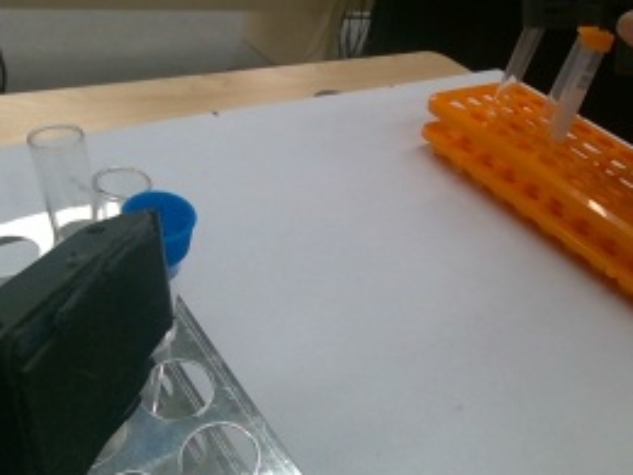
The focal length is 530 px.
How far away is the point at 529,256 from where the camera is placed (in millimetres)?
350

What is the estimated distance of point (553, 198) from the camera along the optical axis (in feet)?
1.192

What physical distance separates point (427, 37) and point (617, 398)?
1367mm

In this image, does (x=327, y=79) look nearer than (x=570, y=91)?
No

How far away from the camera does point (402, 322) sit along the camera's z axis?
0.284 meters

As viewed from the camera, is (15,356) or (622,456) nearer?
(15,356)

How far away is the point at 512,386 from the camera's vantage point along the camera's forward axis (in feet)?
0.864

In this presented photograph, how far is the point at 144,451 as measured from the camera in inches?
5.34

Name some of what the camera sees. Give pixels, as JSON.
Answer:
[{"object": "blue-capped tube", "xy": [181, 227]}]

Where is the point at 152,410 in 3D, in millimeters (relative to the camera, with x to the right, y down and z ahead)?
(-42, 45, 144)

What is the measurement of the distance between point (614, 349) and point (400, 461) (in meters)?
0.161

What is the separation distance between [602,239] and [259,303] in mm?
233

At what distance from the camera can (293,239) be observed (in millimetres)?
319

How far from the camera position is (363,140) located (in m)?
0.430

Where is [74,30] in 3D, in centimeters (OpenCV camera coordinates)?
(-91.8, -79.3, 208.4)

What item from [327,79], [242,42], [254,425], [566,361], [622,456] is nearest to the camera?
[254,425]

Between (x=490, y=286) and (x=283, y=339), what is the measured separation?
5.42 inches

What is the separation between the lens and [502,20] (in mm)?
1254
